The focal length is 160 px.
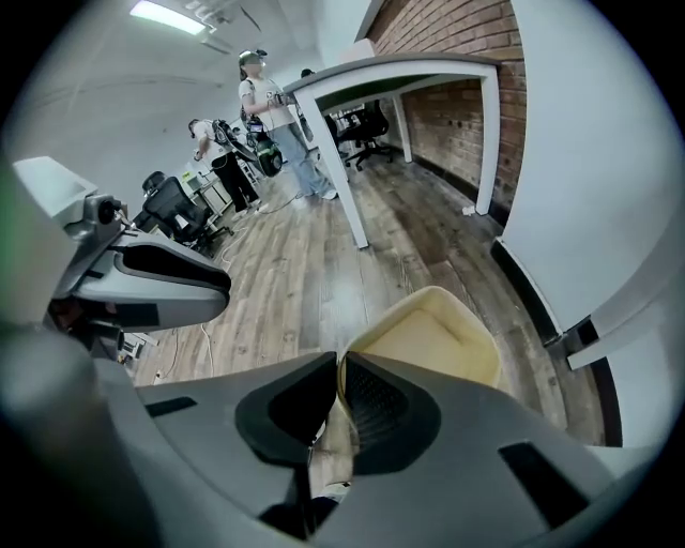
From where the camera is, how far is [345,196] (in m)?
0.638

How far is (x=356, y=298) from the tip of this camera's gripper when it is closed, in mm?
578

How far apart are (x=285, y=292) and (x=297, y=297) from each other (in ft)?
0.309

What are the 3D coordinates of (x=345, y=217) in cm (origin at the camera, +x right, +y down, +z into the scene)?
(3.4, -37.7, 111.9)

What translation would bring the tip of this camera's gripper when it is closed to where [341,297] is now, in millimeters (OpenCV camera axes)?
(14, 63, 601)

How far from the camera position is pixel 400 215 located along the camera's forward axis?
924 mm

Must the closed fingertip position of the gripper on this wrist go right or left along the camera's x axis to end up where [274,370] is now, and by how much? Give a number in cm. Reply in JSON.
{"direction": "left", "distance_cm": 2.8}

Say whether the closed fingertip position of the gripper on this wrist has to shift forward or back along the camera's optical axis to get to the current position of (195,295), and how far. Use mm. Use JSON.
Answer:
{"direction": "back", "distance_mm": 21}

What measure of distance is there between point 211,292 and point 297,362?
77 mm

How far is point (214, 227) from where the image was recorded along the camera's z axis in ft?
6.358

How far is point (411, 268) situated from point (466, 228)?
390 mm

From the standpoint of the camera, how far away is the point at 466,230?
683 millimetres

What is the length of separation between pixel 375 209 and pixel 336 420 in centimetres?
114.1

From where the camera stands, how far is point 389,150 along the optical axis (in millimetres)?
1727

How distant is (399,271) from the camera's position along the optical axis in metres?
0.684

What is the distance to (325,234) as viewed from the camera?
106.0cm

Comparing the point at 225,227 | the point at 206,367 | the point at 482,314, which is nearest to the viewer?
the point at 482,314

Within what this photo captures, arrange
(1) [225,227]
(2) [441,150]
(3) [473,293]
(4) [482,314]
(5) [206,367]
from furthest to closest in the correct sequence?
1. (1) [225,227]
2. (2) [441,150]
3. (5) [206,367]
4. (3) [473,293]
5. (4) [482,314]

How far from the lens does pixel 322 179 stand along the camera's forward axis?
4.619 feet

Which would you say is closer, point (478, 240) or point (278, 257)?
point (478, 240)

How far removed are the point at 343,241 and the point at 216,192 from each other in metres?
3.919

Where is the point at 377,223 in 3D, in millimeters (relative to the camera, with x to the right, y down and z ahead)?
(225, -290, 952)

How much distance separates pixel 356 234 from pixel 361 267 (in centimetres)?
16.3

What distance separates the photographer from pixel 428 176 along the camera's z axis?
113.7 centimetres

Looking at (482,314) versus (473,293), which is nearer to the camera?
(482,314)

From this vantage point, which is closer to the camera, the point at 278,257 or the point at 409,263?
the point at 409,263

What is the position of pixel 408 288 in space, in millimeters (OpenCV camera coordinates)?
(272, 71, 618)
